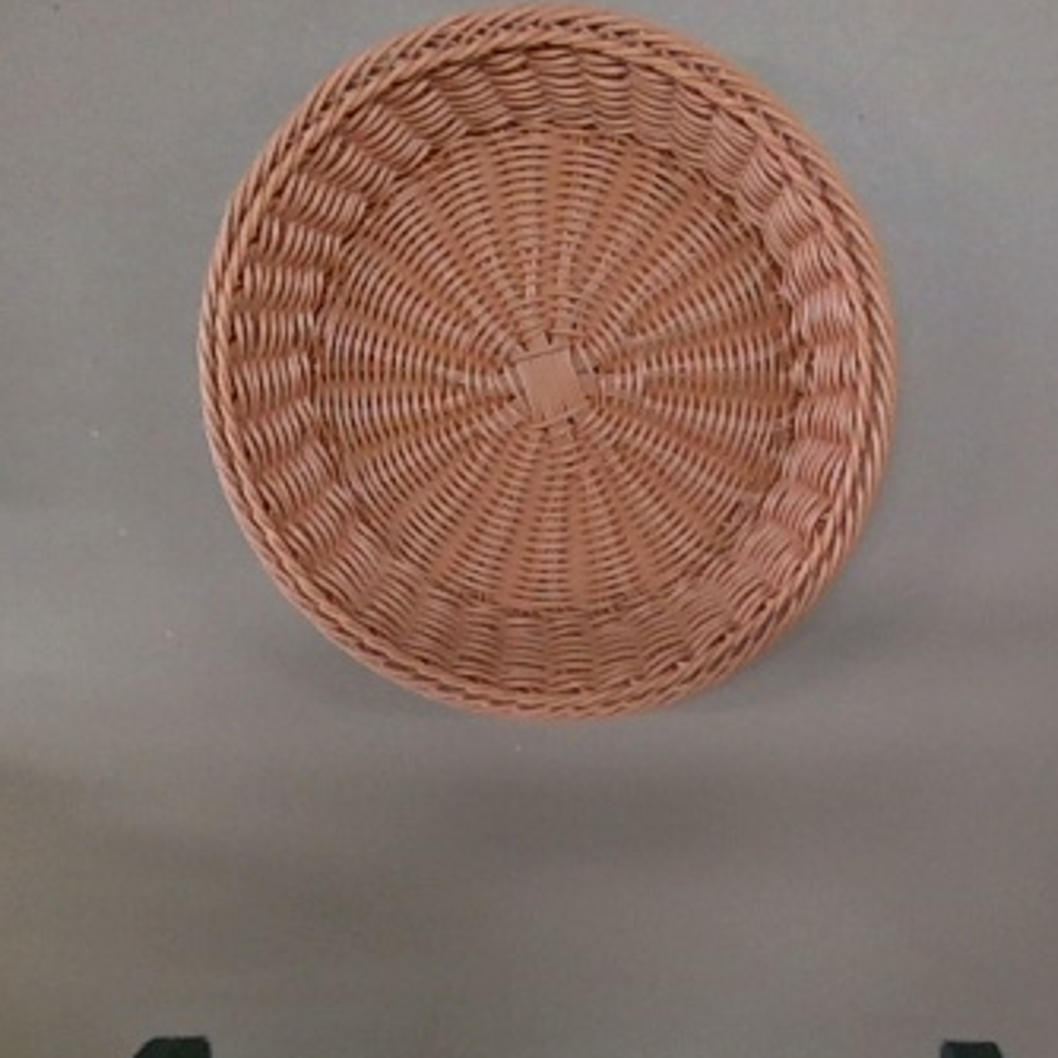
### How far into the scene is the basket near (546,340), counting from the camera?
21.8 inches.

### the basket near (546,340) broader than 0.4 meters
No.

